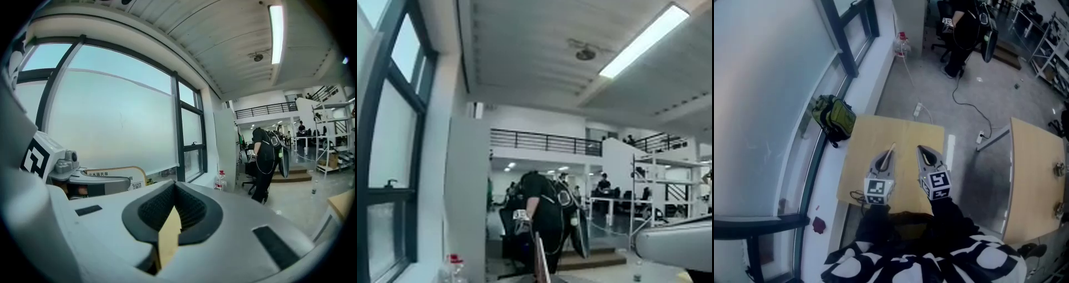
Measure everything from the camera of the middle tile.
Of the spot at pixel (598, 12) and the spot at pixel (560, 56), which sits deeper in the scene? the spot at pixel (560, 56)
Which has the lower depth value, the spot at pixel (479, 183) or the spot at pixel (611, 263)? the spot at pixel (479, 183)
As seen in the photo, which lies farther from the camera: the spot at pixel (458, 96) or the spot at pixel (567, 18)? the spot at pixel (458, 96)
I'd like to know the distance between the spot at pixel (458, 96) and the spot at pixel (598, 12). approximately 177 centimetres
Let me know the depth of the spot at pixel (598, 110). approximately 372 centimetres
